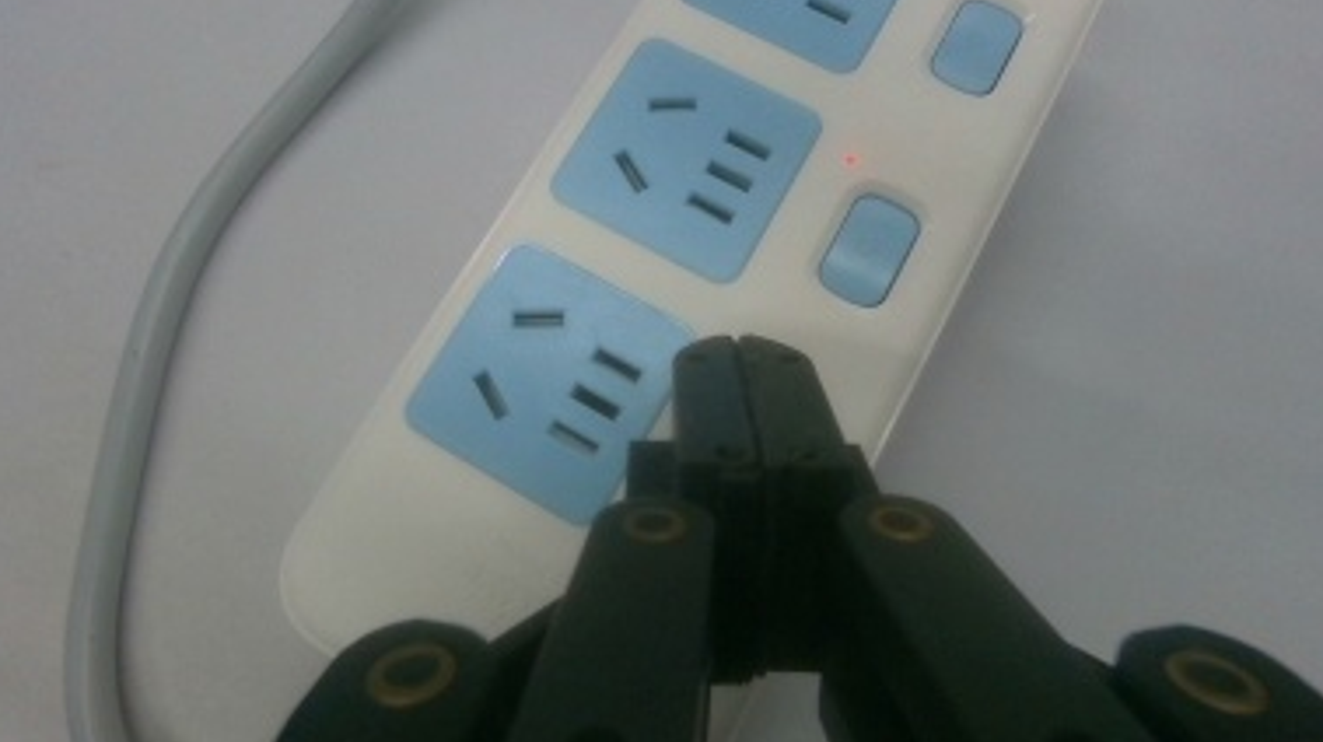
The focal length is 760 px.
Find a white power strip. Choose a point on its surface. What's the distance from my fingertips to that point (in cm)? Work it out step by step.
Where the fingertips would meet: at (727, 394), depth: about 11.2 cm
White power strip: at (768, 183), depth: about 12.2 cm
Forward = object depth - fingertip depth = 12.2 - 11.2 = 1.0 cm
Right of the fingertips: about 0.7 cm
Down from the fingertips: about -3.3 cm
Straight-line distance = sqrt(forward^2 + right^2 + down^2) = sqrt(1.0^2 + 0.7^2 + (-3.3)^2) = 3.5 cm
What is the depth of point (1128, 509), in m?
0.137
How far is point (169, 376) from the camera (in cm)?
14.7
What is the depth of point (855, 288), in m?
0.117
